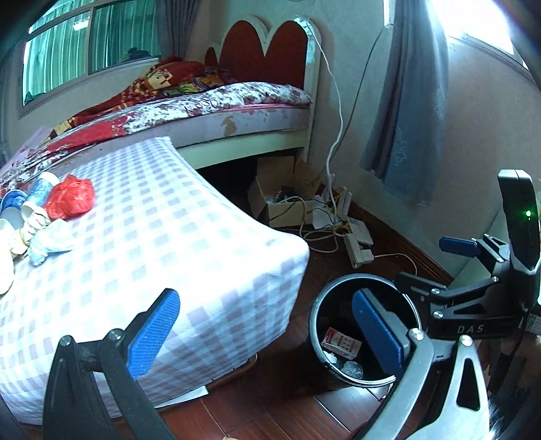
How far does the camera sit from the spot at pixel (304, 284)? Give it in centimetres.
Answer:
Its depth is about 66.4 centimetres.
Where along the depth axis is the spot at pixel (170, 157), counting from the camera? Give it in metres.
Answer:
Its depth is about 0.334 metres.
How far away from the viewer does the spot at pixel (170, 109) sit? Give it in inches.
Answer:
Roughly 20.8 inches.
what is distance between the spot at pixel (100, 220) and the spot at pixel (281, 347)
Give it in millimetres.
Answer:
507 millimetres
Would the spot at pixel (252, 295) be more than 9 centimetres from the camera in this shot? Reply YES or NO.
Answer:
YES
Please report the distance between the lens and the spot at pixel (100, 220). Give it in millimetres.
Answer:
Maybe 201 millimetres.
